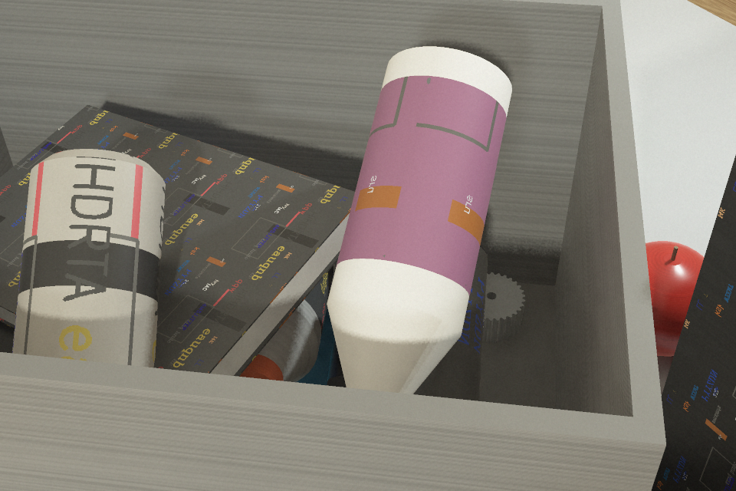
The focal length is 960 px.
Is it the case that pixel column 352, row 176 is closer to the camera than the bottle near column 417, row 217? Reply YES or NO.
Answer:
NO
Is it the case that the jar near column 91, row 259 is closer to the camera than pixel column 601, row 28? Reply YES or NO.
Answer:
YES
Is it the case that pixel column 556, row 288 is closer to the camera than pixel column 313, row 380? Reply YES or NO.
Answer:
NO
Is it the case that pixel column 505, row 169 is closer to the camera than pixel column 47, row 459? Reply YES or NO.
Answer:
NO
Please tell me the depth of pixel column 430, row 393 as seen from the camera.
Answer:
About 43.7 cm
